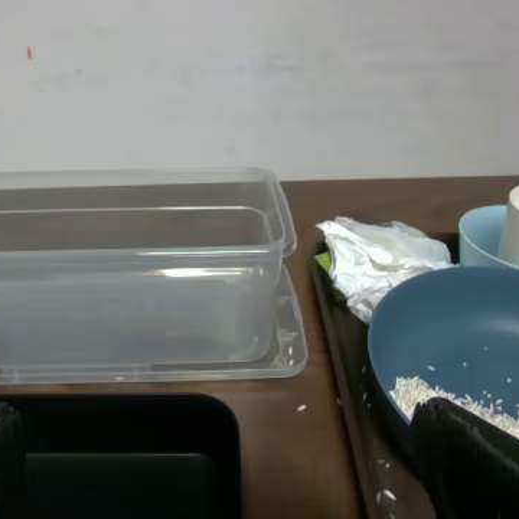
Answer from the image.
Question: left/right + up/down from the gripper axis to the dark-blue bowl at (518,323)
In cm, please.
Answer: 22 cm right and 12 cm down

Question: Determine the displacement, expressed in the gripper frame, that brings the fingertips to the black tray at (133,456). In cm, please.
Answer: 5 cm left, 15 cm down and 12 cm forward

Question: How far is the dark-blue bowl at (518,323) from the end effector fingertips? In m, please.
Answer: 0.32 m

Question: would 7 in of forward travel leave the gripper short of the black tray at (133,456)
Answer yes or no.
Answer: No

